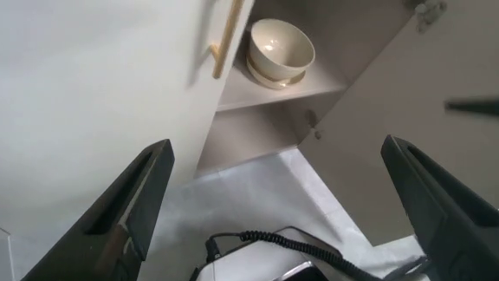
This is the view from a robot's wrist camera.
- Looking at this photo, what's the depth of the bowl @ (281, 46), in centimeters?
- approximately 61.0 centimeters
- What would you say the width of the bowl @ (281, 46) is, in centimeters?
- approximately 13.9 centimeters
